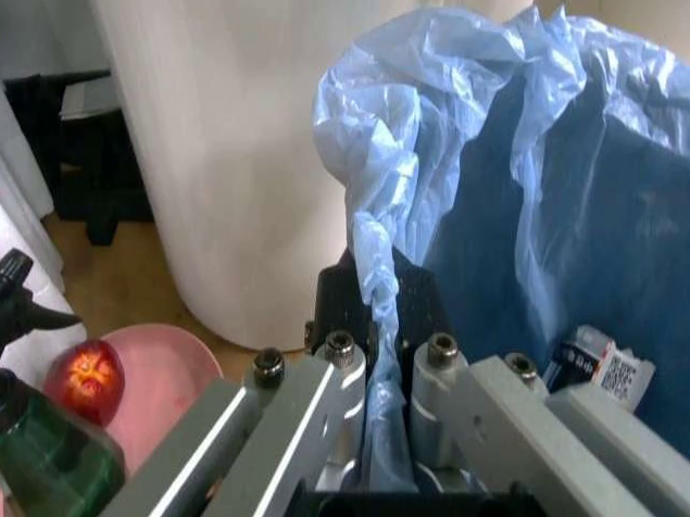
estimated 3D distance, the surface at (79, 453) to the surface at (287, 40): 30.6 cm.
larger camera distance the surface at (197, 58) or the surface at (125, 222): The surface at (125, 222).
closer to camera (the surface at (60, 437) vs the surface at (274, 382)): The surface at (274, 382).
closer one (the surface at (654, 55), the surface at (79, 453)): The surface at (654, 55).
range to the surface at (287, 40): 24.1 cm.
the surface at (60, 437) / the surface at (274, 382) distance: 29.1 cm.
